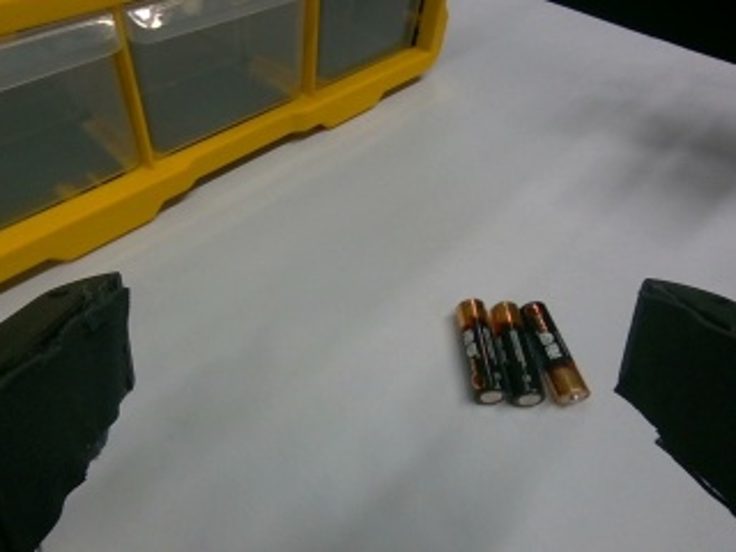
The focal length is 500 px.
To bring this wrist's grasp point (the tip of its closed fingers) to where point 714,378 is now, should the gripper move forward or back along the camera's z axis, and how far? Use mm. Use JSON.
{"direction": "back", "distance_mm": 38}

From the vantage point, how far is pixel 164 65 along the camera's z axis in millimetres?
237

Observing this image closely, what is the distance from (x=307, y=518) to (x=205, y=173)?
0.645 ft

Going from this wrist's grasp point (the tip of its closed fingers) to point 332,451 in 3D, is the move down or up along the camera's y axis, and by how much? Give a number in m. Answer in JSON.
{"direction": "down", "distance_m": 0.062}

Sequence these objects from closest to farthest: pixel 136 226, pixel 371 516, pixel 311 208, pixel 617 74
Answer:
1. pixel 371 516
2. pixel 136 226
3. pixel 311 208
4. pixel 617 74

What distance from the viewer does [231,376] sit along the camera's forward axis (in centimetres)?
21.4

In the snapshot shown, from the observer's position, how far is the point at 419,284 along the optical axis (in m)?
0.26

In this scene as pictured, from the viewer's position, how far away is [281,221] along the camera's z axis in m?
0.28

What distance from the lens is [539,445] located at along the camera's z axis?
0.698 feet

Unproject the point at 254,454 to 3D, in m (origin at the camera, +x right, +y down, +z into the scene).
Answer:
(-0.045, 0.070, 0.193)

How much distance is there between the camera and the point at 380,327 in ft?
0.79

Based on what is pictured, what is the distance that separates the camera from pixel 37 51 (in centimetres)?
18.2

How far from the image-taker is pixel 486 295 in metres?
0.27

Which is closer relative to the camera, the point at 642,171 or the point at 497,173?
the point at 497,173

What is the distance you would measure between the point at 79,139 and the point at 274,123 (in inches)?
4.67

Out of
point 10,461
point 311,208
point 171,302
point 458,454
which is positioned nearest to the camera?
point 10,461

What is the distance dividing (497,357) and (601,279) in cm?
9.8

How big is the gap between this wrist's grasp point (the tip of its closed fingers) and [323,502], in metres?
0.11

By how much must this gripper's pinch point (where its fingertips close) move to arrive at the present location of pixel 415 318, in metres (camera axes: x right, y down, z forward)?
(0.022, 0.013, 0.135)

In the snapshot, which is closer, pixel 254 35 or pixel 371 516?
pixel 371 516

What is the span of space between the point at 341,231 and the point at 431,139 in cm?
11.9

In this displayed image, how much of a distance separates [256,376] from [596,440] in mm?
147

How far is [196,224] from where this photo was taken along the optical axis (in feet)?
0.89

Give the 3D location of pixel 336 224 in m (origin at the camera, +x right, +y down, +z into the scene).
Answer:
(-0.018, -0.030, 0.286)

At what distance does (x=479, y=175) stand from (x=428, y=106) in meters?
0.09

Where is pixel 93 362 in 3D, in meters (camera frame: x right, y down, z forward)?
(-0.043, 0.013, 0.074)

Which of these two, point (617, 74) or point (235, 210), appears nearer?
point (235, 210)
